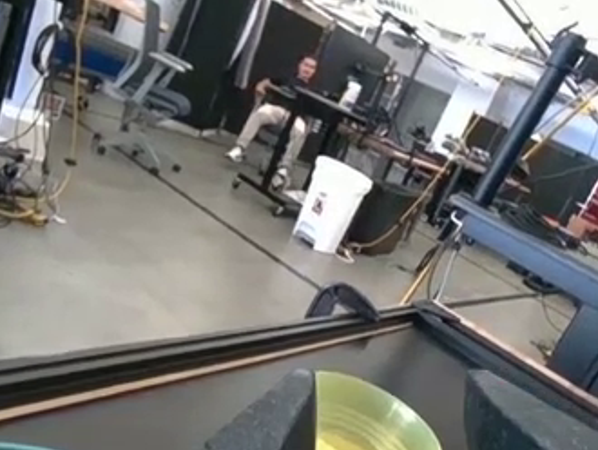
| gripper tip distance to the yellow bowl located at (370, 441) (cm) | 36.6 |
